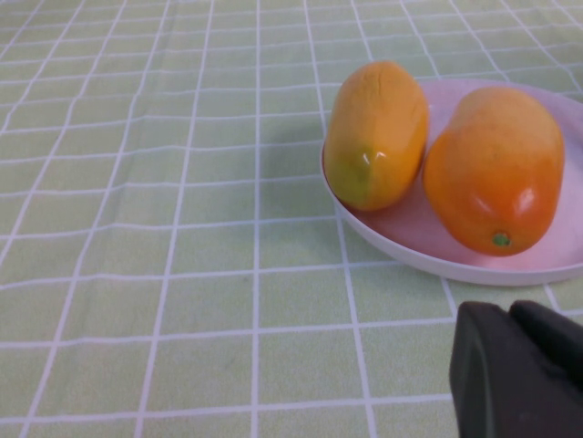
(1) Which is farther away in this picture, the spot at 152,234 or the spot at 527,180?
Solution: The spot at 152,234.
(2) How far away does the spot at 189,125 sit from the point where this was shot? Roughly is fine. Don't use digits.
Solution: Four hundred nine millimetres.
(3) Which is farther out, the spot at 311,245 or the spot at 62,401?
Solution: The spot at 311,245.
